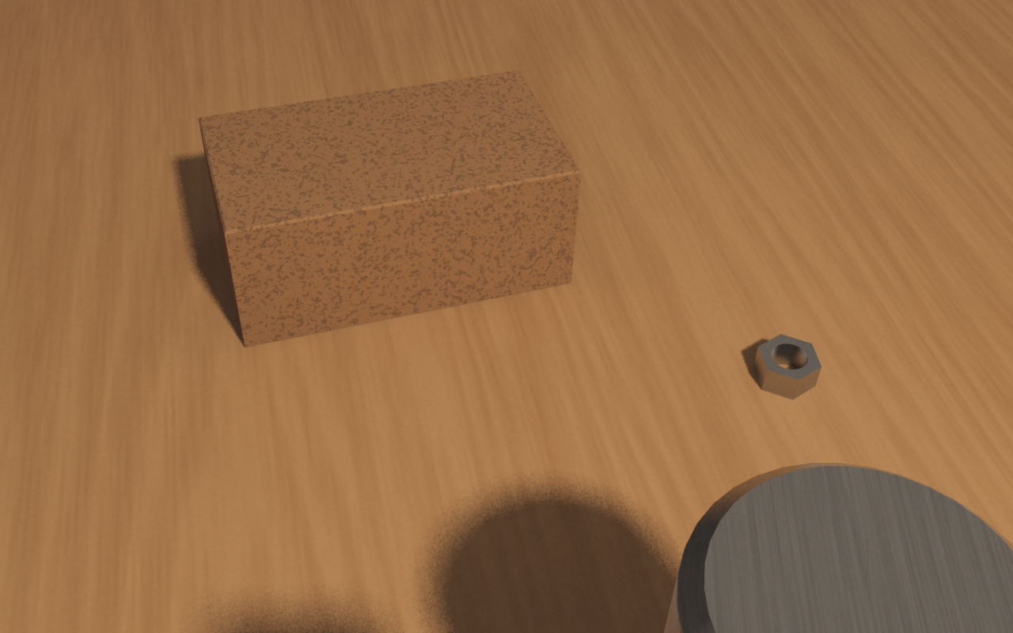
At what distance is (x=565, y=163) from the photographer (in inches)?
15.75

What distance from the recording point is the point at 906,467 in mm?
374

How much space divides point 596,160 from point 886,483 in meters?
0.297

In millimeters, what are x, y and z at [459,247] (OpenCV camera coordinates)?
(-17, -24, 403)

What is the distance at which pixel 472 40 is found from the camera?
561mm

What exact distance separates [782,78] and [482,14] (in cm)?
15.3

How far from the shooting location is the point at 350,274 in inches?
15.59

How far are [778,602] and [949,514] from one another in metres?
0.039

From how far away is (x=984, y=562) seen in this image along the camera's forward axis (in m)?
0.201

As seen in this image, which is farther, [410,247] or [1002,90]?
[1002,90]

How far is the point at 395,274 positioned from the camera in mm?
403

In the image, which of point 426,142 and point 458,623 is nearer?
point 458,623

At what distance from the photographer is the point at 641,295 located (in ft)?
1.411

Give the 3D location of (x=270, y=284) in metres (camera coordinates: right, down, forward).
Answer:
(-0.080, -0.011, 0.388)

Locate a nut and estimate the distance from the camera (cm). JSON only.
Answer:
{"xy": [791, 357], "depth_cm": 40.3}

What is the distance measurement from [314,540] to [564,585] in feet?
0.251

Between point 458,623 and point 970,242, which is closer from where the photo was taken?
point 458,623

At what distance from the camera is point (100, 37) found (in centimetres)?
55.3
